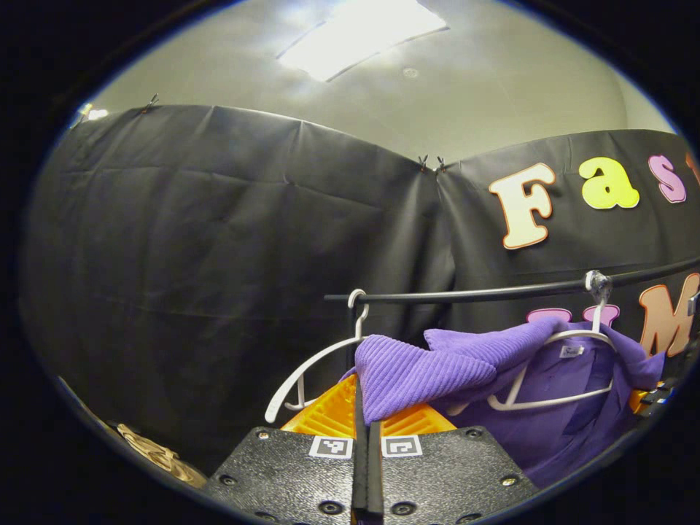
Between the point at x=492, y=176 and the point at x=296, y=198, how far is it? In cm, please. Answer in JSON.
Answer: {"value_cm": 77.3}
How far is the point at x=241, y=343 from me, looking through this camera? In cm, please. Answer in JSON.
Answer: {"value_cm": 42.2}
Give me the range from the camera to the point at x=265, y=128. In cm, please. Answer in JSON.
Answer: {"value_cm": 55.3}
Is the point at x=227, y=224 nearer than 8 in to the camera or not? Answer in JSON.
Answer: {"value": false}
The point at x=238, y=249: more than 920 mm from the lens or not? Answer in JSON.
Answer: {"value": false}
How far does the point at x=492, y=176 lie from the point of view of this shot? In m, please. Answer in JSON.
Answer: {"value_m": 0.764}
